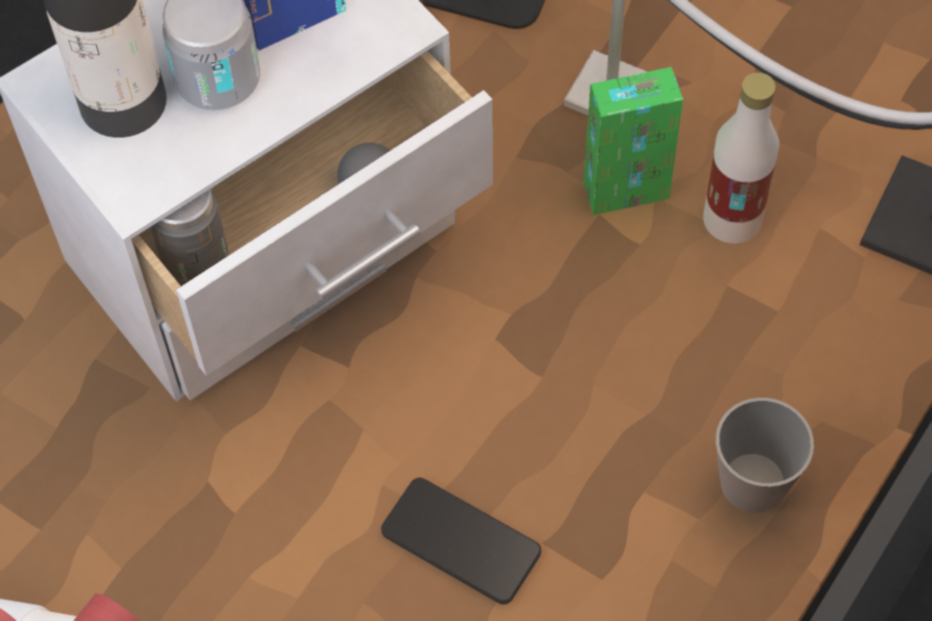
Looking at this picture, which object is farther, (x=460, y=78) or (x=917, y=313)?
(x=460, y=78)

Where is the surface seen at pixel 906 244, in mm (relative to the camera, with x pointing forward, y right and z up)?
(1977, 439, 66)

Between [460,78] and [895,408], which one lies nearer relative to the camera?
[895,408]

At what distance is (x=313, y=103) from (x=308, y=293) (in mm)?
172

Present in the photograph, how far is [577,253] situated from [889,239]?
312 millimetres

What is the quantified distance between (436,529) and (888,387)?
0.460m

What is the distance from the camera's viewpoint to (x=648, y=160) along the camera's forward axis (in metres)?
1.948

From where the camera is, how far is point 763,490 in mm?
1783

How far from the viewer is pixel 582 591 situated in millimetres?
1823

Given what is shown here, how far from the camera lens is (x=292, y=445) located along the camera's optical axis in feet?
6.226

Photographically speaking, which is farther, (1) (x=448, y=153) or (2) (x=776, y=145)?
(2) (x=776, y=145)

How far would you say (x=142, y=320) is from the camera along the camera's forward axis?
181.3 cm

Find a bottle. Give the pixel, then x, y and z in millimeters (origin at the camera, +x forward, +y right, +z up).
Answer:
(743,165), at (1875, 262, 137)

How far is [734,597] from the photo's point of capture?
1.817m

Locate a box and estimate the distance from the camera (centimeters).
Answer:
(631, 140), 190.8 centimeters

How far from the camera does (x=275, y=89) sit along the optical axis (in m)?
1.723

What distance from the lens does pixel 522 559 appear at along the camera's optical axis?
1830mm

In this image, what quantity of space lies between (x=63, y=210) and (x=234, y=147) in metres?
0.221

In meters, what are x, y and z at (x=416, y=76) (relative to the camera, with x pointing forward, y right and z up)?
(1.823, -0.046, 0.215)
